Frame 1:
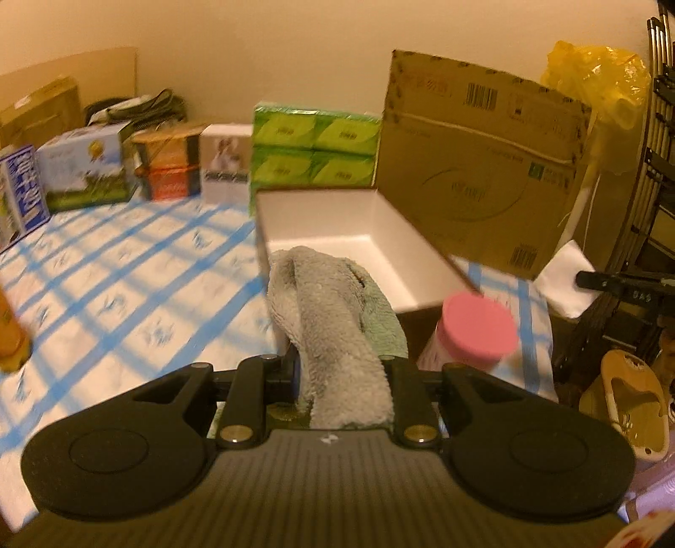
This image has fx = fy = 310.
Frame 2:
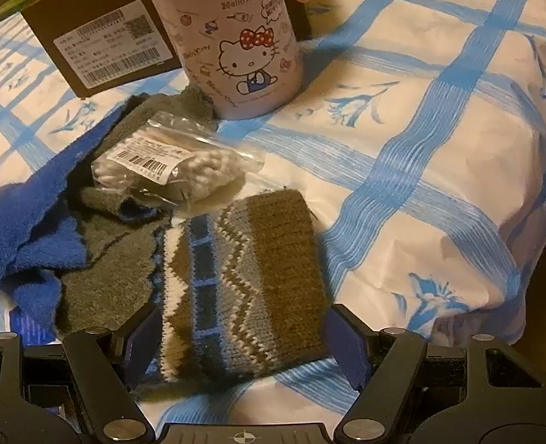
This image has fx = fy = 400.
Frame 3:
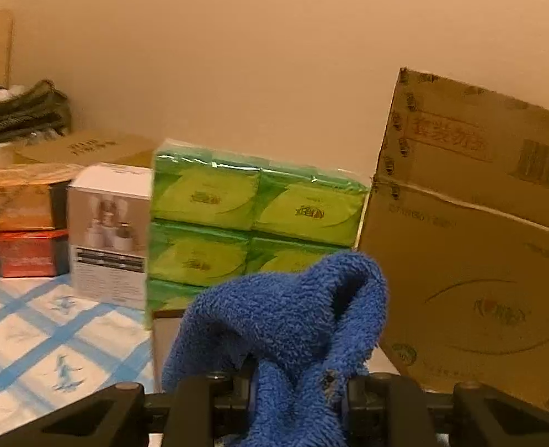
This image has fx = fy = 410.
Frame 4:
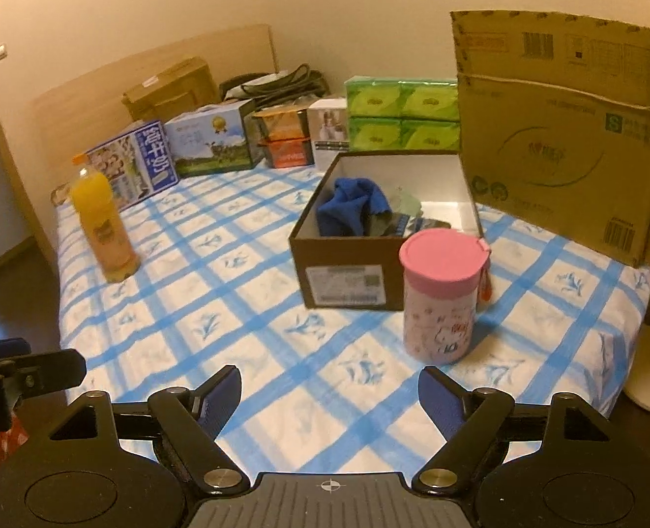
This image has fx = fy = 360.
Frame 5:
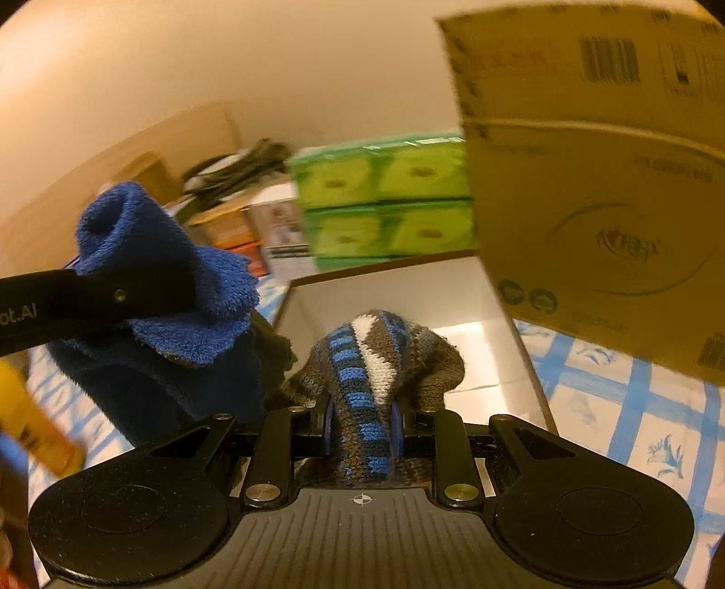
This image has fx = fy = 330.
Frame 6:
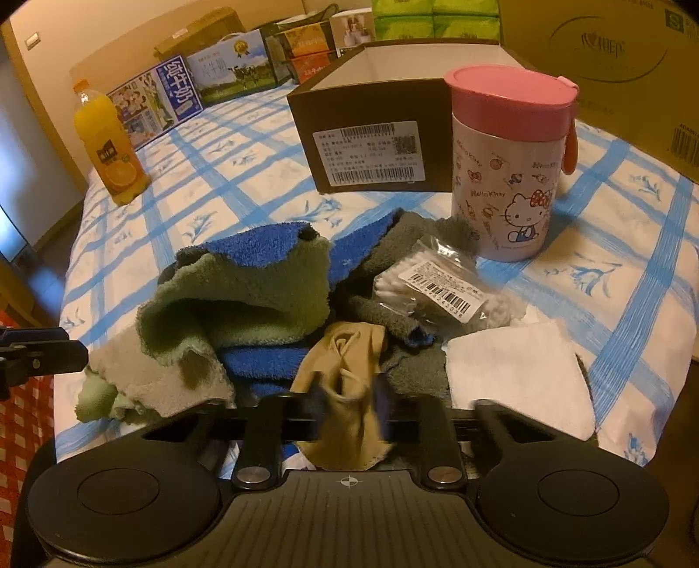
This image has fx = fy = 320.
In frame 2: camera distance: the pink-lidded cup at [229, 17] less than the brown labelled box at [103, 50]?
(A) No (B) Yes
B
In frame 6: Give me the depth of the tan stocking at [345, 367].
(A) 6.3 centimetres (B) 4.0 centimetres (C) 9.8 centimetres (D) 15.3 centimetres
D
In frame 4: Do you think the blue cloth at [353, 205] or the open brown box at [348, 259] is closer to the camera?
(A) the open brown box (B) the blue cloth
A
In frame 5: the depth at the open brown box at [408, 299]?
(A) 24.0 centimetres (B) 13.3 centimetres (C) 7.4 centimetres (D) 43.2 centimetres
D
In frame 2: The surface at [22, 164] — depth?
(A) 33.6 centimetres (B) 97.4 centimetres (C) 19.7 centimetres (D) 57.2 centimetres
A
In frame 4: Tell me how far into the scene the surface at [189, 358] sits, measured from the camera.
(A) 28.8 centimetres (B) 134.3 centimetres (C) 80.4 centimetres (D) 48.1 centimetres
D
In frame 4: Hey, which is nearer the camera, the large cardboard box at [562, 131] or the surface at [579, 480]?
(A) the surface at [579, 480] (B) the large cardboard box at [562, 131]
A
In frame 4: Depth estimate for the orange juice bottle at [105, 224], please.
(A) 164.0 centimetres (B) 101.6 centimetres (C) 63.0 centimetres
C
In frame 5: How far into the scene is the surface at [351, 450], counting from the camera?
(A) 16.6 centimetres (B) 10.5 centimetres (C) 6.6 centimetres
B
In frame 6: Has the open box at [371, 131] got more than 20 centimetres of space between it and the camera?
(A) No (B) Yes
B
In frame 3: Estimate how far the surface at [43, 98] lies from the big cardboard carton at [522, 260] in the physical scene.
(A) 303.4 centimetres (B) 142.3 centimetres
B
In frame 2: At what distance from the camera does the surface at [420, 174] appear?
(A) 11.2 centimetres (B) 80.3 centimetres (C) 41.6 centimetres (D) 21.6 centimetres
D
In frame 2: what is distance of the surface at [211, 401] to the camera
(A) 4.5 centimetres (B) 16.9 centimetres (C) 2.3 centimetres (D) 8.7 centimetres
B
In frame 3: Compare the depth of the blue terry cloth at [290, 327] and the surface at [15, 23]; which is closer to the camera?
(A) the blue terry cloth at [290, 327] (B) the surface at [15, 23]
A
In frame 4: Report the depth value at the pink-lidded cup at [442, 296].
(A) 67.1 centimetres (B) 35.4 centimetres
B
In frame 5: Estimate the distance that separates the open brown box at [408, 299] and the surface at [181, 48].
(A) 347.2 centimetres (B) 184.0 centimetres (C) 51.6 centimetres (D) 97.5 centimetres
B
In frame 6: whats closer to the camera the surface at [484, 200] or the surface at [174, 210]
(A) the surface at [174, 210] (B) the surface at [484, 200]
B
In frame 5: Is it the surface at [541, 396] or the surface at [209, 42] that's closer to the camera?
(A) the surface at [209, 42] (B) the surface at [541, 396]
B
